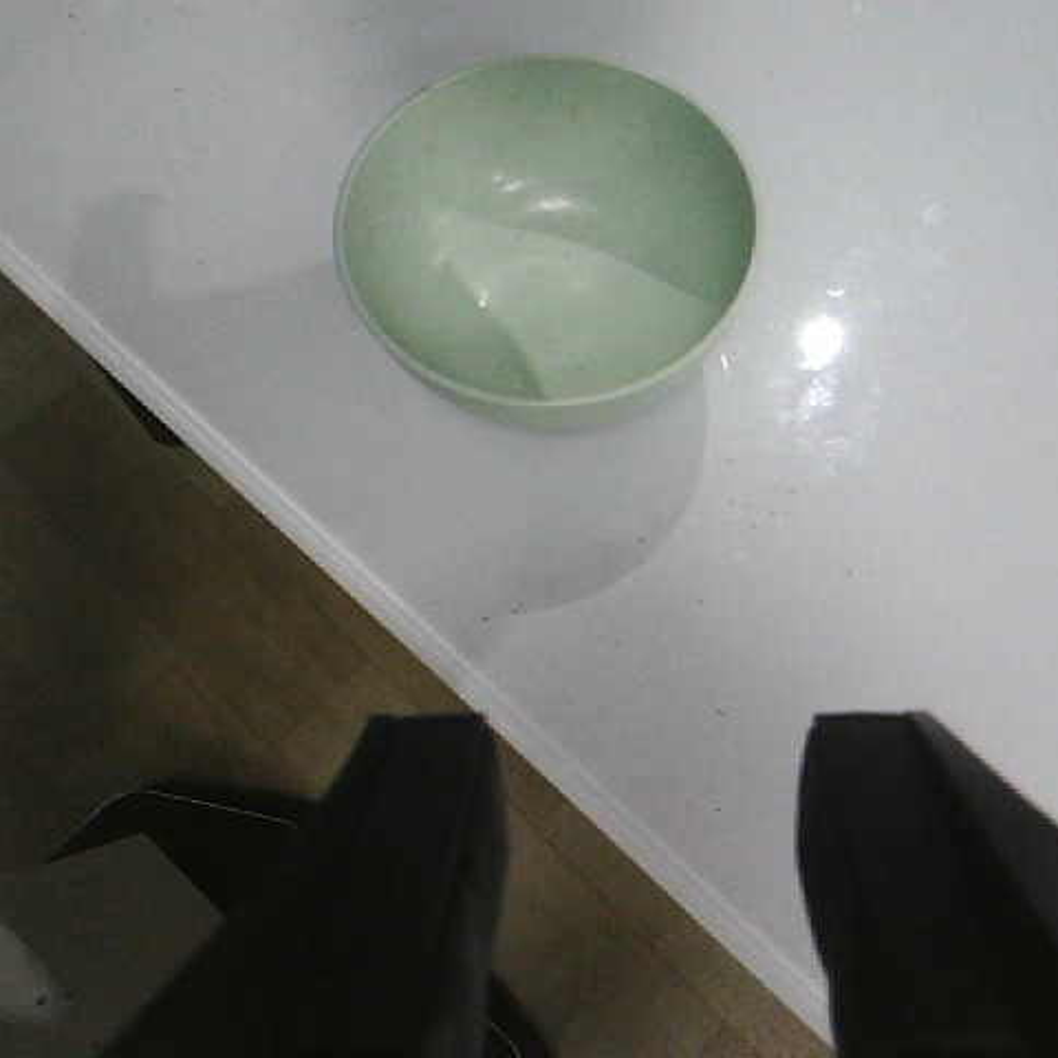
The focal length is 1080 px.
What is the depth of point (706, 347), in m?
0.33
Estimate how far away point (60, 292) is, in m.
0.41
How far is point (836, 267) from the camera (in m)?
0.42
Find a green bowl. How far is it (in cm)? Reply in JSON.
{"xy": [547, 221], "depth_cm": 41.3}
